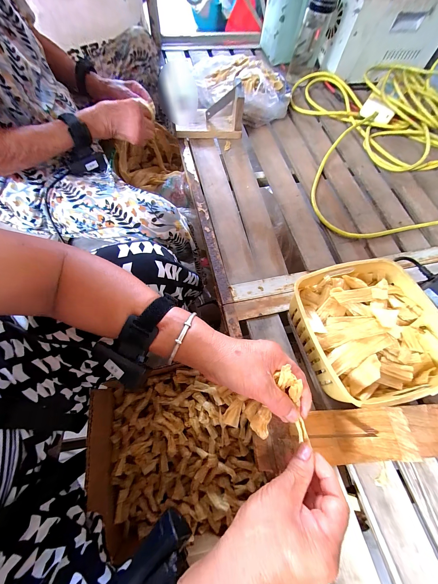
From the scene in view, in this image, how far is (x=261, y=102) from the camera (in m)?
0.554

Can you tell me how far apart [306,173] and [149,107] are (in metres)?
0.375

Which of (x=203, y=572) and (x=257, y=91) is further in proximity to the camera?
(x=257, y=91)

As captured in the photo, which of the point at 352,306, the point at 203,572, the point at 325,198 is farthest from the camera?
the point at 325,198

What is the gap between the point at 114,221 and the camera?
15.49 inches

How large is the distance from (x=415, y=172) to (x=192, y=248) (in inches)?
22.14

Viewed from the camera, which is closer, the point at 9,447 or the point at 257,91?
the point at 9,447

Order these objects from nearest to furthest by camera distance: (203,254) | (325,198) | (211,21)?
(325,198), (203,254), (211,21)

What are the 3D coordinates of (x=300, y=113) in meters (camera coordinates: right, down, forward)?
(0.217, -0.475, 0.602)

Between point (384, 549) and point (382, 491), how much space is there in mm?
54

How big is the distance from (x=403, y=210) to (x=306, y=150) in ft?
0.875

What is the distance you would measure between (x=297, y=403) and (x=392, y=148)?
728mm

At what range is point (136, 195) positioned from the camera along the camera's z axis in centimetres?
39.5

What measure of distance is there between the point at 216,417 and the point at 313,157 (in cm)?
62.3

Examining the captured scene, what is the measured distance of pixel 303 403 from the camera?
0.817 ft

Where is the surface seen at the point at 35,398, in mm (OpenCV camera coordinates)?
(-250, 145, 308)

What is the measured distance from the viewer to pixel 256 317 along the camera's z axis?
383 mm

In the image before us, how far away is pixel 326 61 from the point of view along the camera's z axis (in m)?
0.672

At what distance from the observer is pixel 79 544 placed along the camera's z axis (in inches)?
10.82

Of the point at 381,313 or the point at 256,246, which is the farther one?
the point at 256,246

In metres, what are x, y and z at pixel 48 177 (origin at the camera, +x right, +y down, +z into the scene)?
(-0.324, -0.217, 0.430)

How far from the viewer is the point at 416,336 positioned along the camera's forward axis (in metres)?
0.305

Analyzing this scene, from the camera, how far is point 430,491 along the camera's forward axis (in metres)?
0.287
